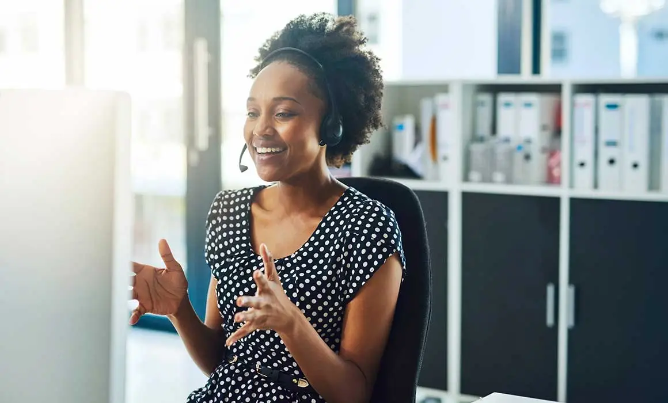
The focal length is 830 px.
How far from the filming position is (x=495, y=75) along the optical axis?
3559 mm

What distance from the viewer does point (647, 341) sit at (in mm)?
2842

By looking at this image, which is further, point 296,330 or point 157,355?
point 157,355

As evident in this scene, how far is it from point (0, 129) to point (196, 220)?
3.63 metres

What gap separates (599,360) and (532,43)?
4.18 ft

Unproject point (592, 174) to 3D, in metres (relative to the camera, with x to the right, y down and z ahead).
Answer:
(0.92, -0.10, 2.98)

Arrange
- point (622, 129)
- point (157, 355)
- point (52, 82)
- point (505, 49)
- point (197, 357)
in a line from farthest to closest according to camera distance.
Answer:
point (52, 82)
point (157, 355)
point (505, 49)
point (622, 129)
point (197, 357)

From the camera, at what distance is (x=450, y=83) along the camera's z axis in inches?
124

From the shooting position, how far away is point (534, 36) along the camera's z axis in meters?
3.35

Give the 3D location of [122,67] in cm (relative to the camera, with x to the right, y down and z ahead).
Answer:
(-121, -77, 480)

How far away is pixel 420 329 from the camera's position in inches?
54.9

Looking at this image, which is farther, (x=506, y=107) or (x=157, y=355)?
(x=157, y=355)

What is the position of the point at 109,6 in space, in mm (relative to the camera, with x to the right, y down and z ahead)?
(-1296, -1126, 4805)

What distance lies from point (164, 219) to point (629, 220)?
9.60 feet

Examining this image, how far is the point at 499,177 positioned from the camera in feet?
10.4

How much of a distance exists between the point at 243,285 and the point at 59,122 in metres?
0.82

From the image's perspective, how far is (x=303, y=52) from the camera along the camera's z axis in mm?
1494

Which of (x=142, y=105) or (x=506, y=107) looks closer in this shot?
(x=506, y=107)

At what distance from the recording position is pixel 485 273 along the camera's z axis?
313 cm

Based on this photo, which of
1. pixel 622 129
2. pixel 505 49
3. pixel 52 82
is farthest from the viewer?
pixel 52 82

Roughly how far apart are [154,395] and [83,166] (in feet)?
9.78

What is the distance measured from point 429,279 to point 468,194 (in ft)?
5.77

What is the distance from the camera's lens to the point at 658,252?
2.82 metres
